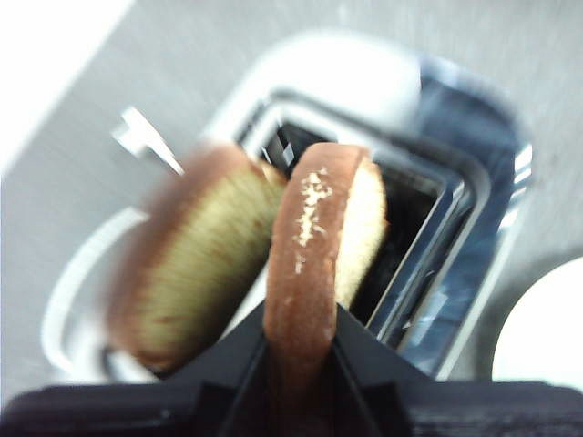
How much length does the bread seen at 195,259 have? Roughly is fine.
About 0.10 meters
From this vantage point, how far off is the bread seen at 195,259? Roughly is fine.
About 0.18 meters
